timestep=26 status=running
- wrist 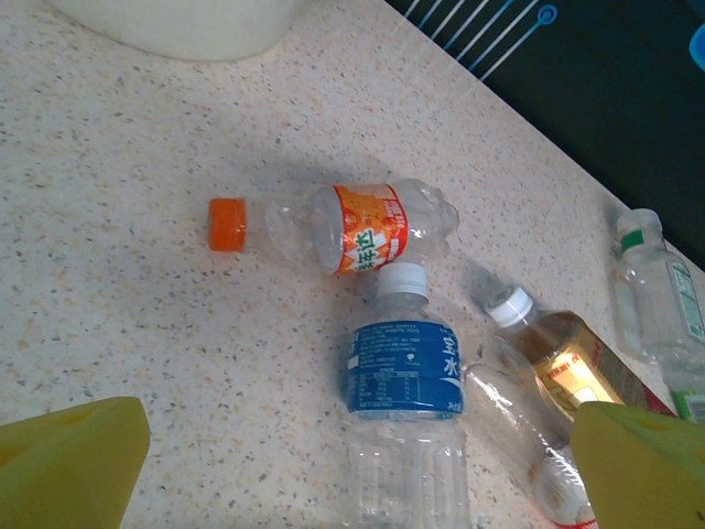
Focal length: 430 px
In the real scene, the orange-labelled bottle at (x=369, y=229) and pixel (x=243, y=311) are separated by 86 millimeters, point to point.
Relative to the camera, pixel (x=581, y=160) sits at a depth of 530 millimeters.
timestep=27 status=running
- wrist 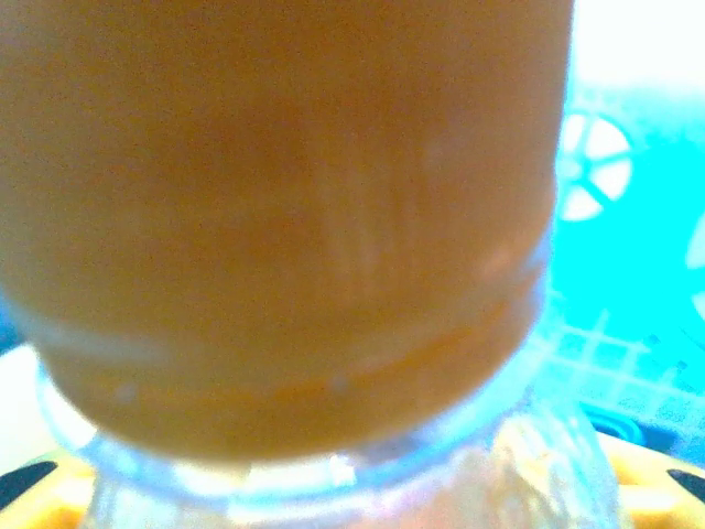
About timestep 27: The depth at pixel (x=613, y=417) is 428 millimeters.
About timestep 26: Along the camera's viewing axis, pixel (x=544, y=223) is 435 millimeters out.
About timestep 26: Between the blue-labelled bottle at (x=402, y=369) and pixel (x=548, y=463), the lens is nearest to the blue-labelled bottle at (x=402, y=369).
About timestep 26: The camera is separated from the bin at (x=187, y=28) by 266 millimeters.
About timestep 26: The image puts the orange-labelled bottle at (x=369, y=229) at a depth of 247 millimeters.
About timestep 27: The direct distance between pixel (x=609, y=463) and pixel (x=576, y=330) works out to 387 millimeters.
